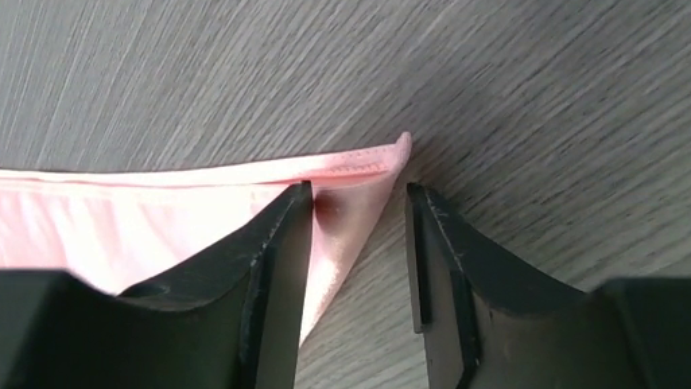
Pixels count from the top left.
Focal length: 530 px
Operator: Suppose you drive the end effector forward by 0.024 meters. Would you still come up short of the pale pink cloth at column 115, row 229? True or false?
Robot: true
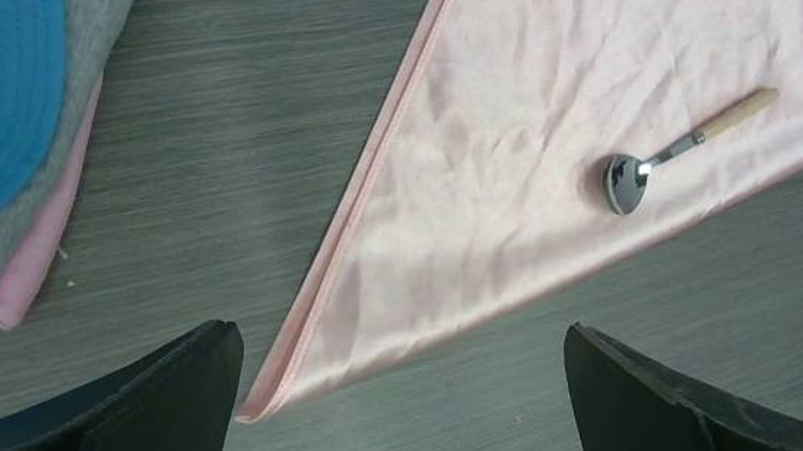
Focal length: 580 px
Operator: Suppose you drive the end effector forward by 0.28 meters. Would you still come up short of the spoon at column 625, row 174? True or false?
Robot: false
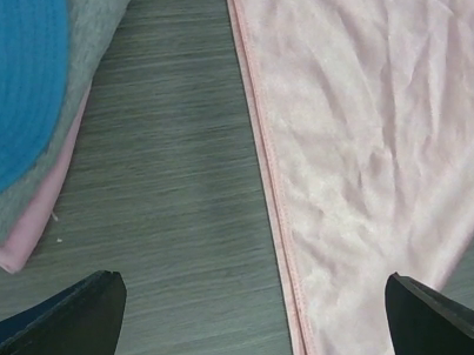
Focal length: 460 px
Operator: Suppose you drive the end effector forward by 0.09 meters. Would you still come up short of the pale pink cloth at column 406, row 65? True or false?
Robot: true
